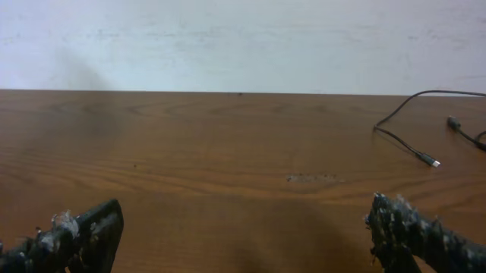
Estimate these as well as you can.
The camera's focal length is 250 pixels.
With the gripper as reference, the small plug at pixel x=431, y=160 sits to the right.
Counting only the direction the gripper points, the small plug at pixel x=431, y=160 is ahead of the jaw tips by 249 mm.
